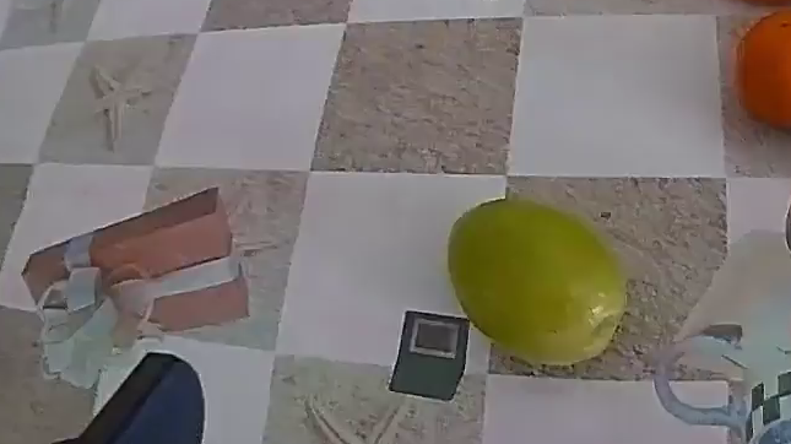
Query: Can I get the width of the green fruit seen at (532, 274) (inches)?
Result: 1.8 inches
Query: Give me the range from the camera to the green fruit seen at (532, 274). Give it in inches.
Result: 7.0 inches
